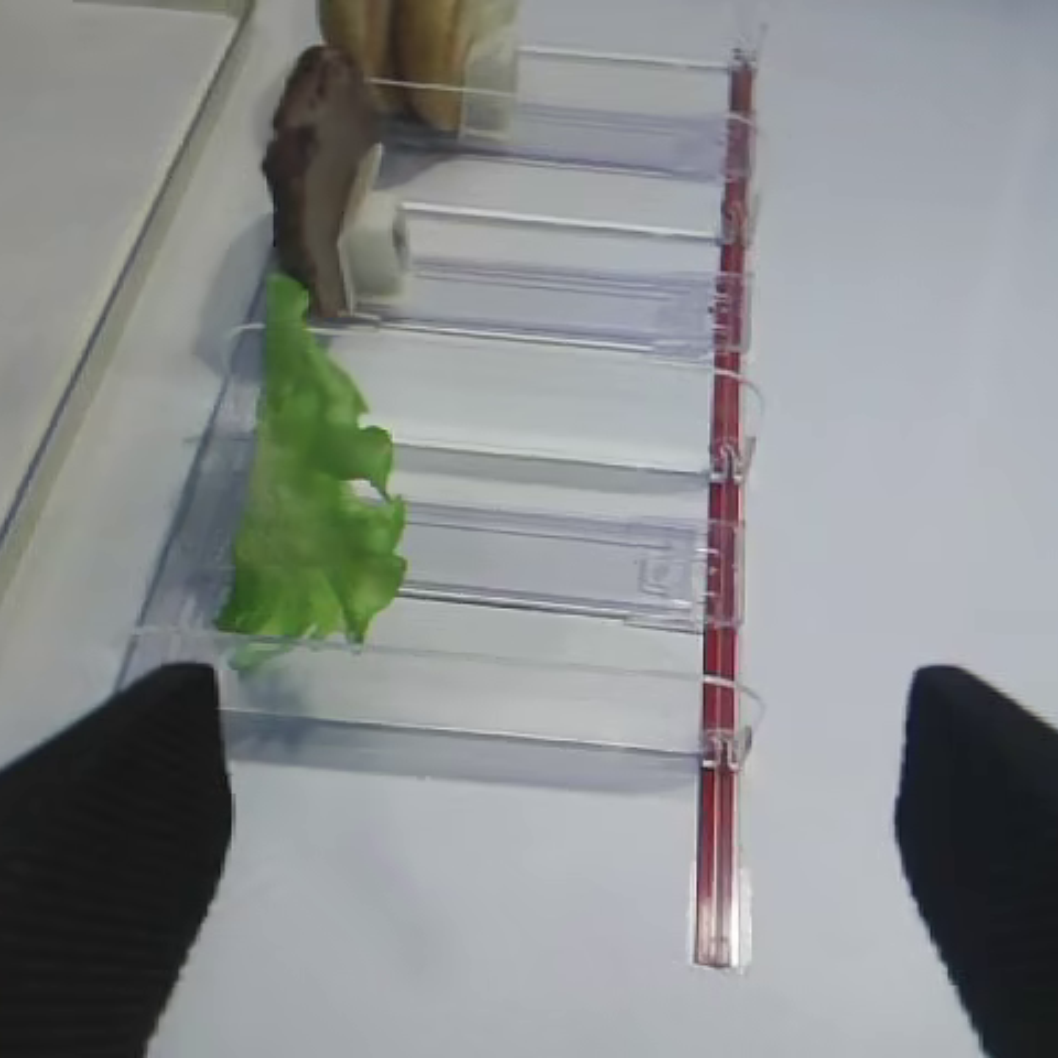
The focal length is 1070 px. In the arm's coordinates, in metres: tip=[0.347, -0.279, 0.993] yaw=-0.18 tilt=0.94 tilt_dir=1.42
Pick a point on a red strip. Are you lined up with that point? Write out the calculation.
Red strip: at (721, 508)
Where the gripper would land if lowered vertically: (585, 1016)
Gap right in the image ~ 0.047 m
Gap up in the image ~ 0.160 m
Image right, in the arm's axes = (cos(yaw), sin(yaw)) = (cos(-0.18), sin(-0.18)) = (0.984, -0.179)
Image up, in the arm's axes = (-sin(yaw), cos(yaw)) = (0.179, 0.984)
Move = gap right * image right + gap up * image up = 0.047 * (0.984, -0.179) + 0.160 * (0.179, 0.984) = (0.075, 0.149) m
Goal = tip + move = (0.347, -0.279) + (0.075, 0.149) = (0.422, -0.130) m
Length of the move = sqrt(0.075**2 + 0.149**2) = 0.167 m
Lined up (within 0.02 m)? 0.167 >= 0.02, so no
